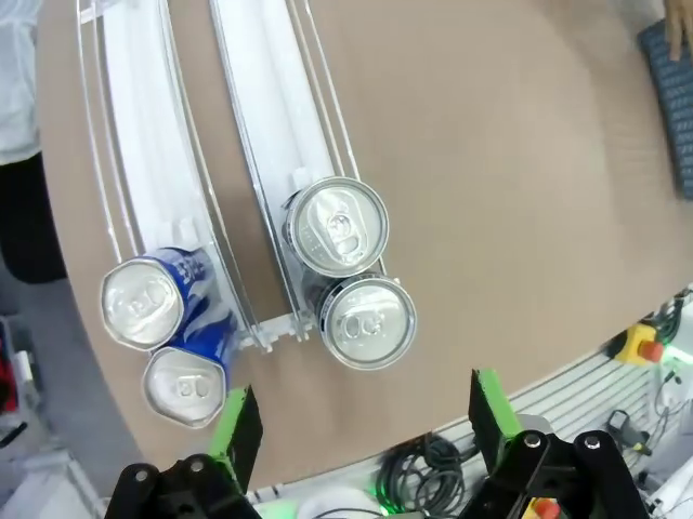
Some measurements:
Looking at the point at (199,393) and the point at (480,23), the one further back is the point at (480,23).
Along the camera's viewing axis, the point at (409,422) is 39.9 centimeters out.
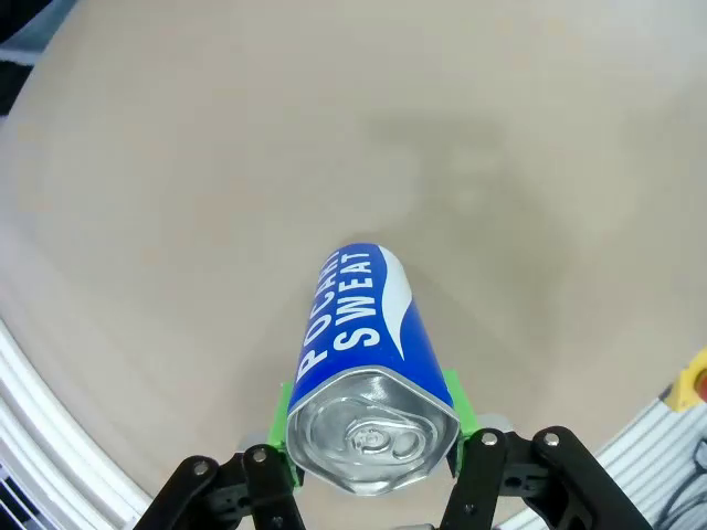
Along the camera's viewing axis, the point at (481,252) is 24.4 centimeters out.
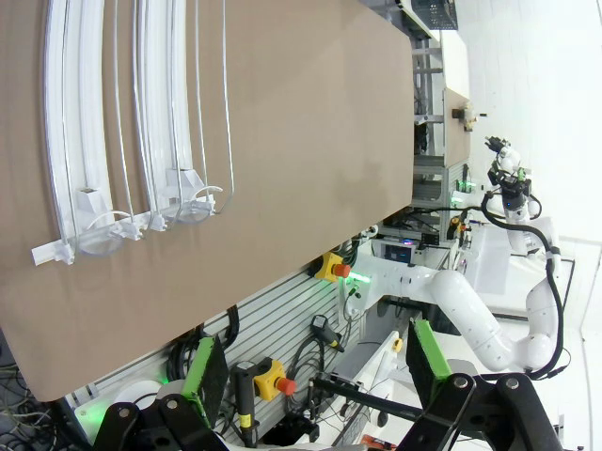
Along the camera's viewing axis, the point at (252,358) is 79.8 centimeters out.
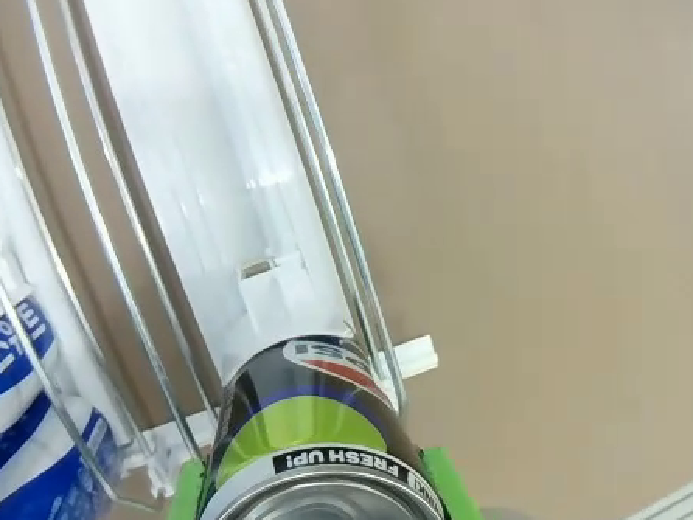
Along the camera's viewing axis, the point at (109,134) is 22.0 centimeters out.
